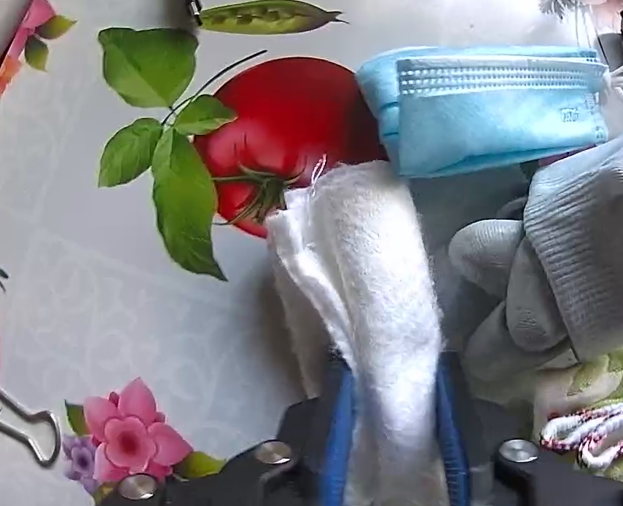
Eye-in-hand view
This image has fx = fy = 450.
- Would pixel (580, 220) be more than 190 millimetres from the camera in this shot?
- no
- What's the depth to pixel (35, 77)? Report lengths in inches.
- That's 5.9 inches.
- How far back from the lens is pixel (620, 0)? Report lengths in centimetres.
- Looks like 15.9 centimetres.
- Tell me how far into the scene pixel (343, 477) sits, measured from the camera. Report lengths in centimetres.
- Maybe 8.0 centimetres.
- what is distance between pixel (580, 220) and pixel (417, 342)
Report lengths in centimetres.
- Just about 5.2 centimetres.
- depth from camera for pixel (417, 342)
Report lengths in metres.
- 0.110 metres, roughly.
